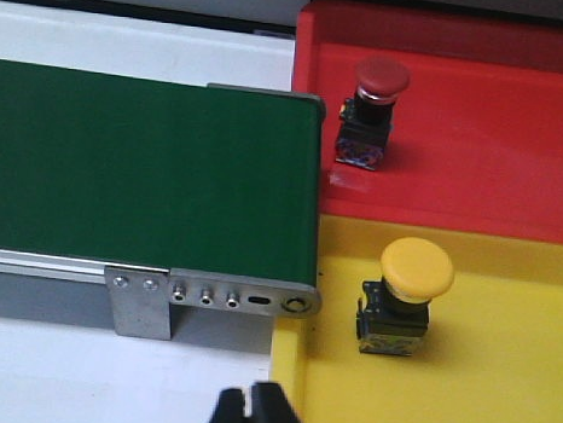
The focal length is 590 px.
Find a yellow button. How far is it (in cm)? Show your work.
Pixel: (416, 266)
Opposite edges: (402, 239), (432, 298)
Span in pixels = √((432 − 402)² + (298 − 239)²) = 66 px
Physical span ≈ 3.7 cm
Depth = focal length × physical span / span in pixels = 590 × 3.7 / 66 = 33.1 cm
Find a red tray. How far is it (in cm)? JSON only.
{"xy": [512, 142], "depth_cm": 48.6}
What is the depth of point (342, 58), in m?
0.537
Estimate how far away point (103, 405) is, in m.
0.334
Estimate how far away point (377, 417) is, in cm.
33.9
